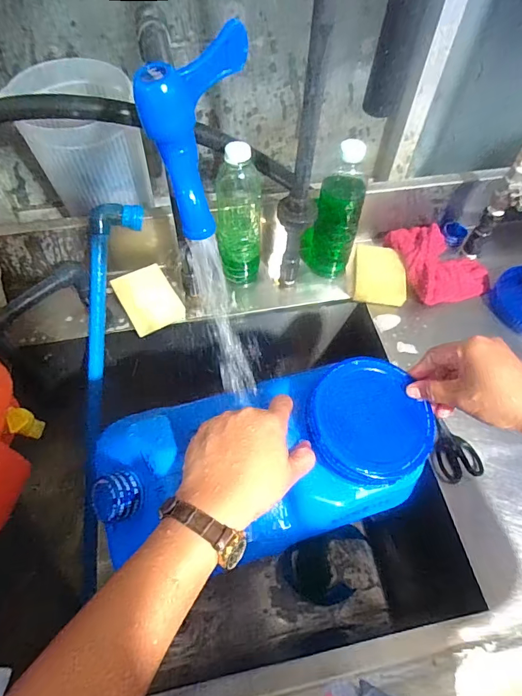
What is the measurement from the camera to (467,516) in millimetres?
485

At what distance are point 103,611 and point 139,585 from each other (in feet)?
0.083

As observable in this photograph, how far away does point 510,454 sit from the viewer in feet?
1.712

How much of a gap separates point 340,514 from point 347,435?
0.084 m

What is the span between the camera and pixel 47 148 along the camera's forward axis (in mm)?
500

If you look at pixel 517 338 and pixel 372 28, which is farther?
pixel 517 338

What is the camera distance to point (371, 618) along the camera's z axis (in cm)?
71.6

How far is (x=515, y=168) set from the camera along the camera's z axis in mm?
552

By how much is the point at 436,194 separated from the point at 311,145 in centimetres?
30.0

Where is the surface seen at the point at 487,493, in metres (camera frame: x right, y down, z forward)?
(0.272, 0.175, 0.499)

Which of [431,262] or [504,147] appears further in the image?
[504,147]

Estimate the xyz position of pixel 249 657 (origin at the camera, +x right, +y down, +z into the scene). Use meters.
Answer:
(-0.019, 0.510, 0.686)

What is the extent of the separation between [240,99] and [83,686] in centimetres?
68.0

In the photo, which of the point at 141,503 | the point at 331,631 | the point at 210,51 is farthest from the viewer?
the point at 331,631

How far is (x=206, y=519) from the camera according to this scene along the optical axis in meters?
0.284

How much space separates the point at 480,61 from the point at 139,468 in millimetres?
702

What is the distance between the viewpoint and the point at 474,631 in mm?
420

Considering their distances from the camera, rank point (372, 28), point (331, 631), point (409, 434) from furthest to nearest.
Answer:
point (331, 631), point (372, 28), point (409, 434)

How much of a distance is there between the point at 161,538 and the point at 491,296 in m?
0.601

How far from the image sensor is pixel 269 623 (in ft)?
2.331

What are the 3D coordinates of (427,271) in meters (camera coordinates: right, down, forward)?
(0.249, -0.114, 0.622)

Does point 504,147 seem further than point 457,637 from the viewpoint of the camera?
Yes

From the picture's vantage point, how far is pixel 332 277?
68.9 centimetres
